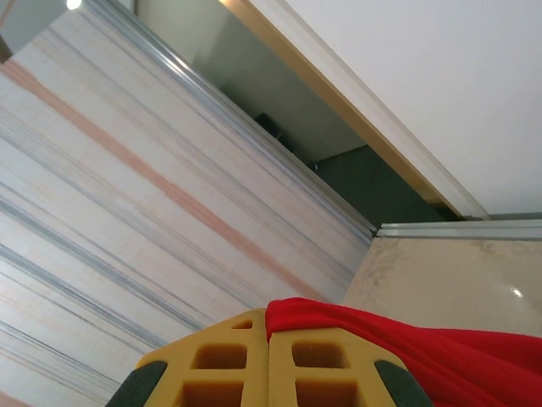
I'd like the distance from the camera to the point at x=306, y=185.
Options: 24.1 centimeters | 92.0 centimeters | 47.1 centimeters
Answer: 92.0 centimeters
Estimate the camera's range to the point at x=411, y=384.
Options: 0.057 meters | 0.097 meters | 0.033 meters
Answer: 0.057 meters
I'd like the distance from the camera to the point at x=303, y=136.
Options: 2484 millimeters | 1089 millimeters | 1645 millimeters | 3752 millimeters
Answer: 3752 millimeters
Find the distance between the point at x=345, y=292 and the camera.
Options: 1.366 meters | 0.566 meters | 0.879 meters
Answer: 0.879 meters
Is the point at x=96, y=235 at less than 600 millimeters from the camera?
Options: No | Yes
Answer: No
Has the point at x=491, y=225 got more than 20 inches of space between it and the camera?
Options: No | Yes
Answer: Yes
